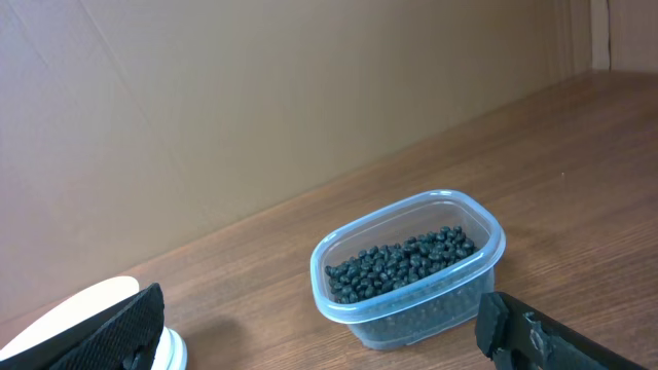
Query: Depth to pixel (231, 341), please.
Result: 36.9cm
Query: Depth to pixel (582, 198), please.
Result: 34.5cm
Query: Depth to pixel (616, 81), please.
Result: 53.0cm
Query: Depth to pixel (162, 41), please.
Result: 51.2cm
